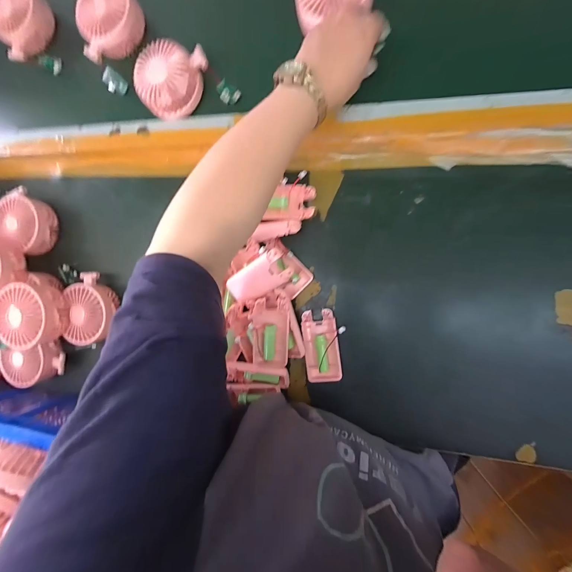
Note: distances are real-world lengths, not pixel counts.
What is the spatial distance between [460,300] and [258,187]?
30.0cm

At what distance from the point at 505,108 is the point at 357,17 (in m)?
0.201

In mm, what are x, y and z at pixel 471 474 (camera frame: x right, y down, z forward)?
(447, 455, 630)

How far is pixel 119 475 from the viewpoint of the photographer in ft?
0.446

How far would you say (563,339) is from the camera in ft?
1.003

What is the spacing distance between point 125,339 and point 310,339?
0.239m

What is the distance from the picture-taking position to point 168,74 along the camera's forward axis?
0.350 meters

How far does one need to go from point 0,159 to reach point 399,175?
65.3 centimetres

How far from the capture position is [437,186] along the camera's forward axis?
0.341m

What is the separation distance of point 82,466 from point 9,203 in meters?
0.485

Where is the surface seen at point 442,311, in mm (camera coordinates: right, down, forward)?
(214, 36, 358)

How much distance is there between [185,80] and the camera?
0.358 meters

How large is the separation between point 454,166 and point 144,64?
0.439 metres

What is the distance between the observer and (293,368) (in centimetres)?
37.3

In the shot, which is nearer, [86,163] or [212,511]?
[212,511]

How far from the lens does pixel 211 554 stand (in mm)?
139

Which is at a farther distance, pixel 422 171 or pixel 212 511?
pixel 422 171

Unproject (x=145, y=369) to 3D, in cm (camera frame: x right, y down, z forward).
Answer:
(-8.8, 5.2, 16.3)

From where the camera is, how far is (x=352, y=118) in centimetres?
34.0

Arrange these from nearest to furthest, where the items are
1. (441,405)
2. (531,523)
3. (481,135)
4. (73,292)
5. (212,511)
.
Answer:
(212,511) < (481,135) < (441,405) < (73,292) < (531,523)

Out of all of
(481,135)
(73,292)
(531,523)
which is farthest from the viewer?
(531,523)

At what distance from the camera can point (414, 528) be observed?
249 mm

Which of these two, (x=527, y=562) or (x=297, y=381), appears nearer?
(x=297, y=381)
